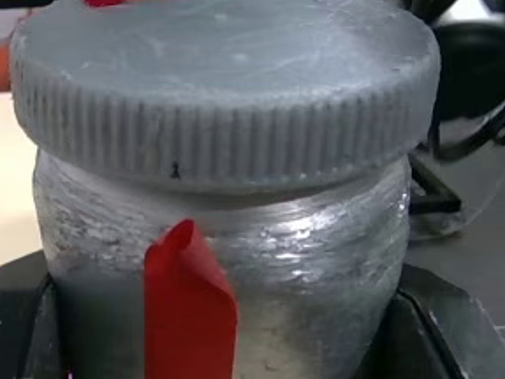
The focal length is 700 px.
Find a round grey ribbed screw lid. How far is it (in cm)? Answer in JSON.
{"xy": [231, 83], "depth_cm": 6.4}
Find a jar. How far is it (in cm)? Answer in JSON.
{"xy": [254, 110], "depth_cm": 6.1}
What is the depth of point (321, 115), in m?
0.062
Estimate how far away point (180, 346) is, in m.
0.071
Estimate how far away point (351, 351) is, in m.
0.076
